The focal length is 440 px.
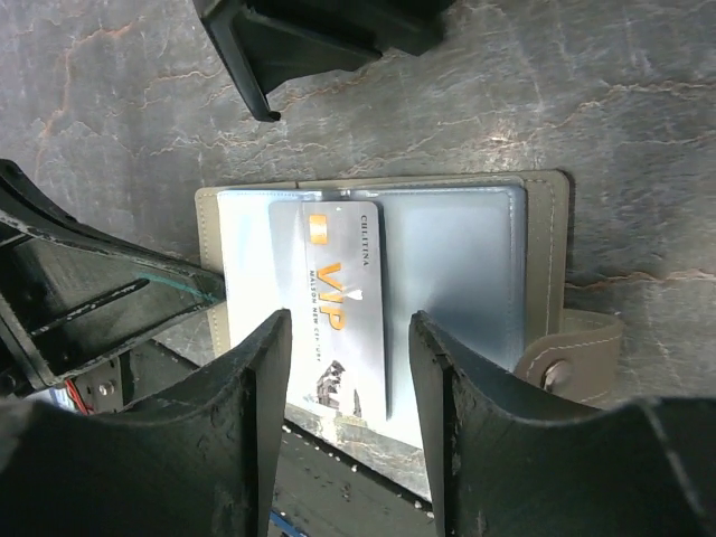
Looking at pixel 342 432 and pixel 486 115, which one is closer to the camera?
pixel 486 115

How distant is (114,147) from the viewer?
0.265 meters

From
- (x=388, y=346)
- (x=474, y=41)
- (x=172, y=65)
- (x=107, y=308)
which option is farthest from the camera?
(x=172, y=65)

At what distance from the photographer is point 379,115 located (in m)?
0.157

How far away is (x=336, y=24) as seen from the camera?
0.353 ft

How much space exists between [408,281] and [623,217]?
6.8 centimetres

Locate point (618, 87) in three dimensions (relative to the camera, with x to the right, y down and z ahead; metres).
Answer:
(0.069, -0.048, 0.115)

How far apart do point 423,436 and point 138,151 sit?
225 mm

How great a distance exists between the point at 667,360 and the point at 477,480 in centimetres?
8.3

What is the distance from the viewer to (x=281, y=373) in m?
0.125

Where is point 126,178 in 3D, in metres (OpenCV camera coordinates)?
(-0.139, -0.055, 0.263)

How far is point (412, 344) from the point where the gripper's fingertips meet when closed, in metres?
0.023

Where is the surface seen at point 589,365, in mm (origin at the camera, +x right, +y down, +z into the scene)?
(63, 26, 118)

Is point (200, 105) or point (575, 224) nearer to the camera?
point (575, 224)

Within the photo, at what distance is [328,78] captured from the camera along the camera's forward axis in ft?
0.546

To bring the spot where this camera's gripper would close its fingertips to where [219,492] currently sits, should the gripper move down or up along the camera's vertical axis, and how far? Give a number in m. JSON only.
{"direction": "down", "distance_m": 0.018}

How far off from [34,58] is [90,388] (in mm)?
244

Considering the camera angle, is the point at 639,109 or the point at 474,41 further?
the point at 474,41

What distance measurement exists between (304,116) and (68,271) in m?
0.123

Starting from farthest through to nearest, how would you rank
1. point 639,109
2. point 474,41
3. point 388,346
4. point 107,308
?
1. point 107,308
2. point 388,346
3. point 474,41
4. point 639,109

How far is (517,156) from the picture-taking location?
13.3 centimetres

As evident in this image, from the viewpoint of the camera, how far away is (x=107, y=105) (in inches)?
10.27

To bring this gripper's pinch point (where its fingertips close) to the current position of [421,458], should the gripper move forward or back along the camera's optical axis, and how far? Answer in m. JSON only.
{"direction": "forward", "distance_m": 0.027}

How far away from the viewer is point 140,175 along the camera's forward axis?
255 mm

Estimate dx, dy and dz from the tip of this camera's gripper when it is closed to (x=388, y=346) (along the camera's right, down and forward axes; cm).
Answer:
(1.4, 1.1, 1.6)

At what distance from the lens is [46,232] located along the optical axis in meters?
0.183
